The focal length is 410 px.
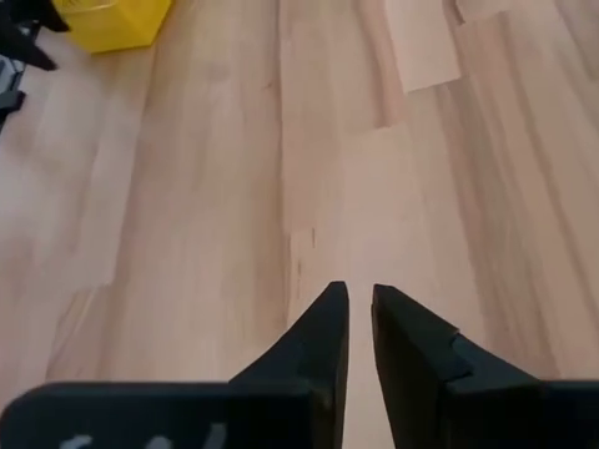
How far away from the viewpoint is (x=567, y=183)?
220 millimetres

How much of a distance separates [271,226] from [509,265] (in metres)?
0.15

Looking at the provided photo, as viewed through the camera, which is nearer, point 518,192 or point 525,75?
point 518,192

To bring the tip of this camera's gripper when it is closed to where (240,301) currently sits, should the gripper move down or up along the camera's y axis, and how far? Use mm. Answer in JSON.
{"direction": "down", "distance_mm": 30}

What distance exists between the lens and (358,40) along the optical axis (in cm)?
32.9

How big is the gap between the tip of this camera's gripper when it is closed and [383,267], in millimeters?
134

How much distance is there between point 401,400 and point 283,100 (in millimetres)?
284

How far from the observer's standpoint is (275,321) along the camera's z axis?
0.813 feet

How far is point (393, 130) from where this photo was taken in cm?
27.8

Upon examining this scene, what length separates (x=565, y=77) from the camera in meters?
0.25

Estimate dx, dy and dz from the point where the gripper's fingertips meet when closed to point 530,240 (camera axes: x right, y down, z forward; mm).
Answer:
(109, -11, 106)

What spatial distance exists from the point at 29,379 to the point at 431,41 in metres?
0.38

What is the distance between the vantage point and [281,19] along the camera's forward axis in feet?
1.24

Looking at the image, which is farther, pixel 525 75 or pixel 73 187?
pixel 73 187

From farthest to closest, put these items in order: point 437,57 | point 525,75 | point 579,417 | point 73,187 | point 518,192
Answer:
point 73,187 → point 437,57 → point 525,75 → point 518,192 → point 579,417

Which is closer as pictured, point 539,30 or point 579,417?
point 579,417

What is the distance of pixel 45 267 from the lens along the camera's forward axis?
341 millimetres

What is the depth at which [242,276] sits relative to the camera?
270 mm

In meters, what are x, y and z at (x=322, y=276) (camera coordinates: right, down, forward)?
(0.014, 0.032, 0.250)

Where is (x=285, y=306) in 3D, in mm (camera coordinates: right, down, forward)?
(-8, 50, 250)

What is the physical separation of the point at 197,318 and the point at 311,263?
3.26 inches

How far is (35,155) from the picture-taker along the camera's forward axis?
42.0 centimetres

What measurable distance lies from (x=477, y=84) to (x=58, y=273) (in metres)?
0.34

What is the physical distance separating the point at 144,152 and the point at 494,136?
28.0cm

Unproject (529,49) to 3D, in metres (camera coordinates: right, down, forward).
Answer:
(0.157, -0.119, 0.267)

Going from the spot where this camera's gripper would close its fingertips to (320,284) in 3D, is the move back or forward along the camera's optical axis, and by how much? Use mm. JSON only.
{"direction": "forward", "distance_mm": 140}

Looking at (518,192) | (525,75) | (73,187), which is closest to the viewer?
(518,192)
